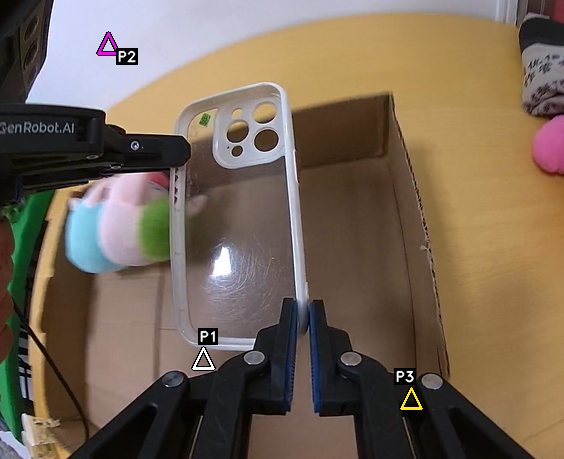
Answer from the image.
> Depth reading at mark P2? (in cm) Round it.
40 cm
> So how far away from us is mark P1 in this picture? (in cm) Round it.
22 cm
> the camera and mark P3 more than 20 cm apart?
No
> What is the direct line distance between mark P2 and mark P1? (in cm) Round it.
68 cm
